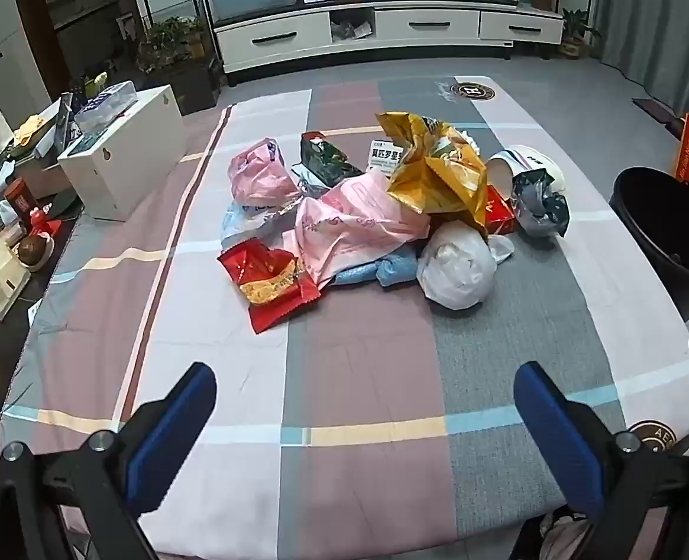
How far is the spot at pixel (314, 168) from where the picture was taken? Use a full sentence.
In camera coordinates, the spot at pixel (314, 168) has a depth of 42.1 centimetres.

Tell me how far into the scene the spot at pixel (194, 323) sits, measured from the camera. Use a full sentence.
Along the camera's viewing axis, the spot at pixel (194, 323) is 32.6 centimetres out.

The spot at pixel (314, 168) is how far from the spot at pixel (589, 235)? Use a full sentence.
Taking depth into account, the spot at pixel (589, 235) and the spot at pixel (314, 168) are 33.1 centimetres apart.

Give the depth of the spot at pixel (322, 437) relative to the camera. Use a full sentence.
From where the picture was taken, the spot at pixel (322, 437) is about 25.3 centimetres away.

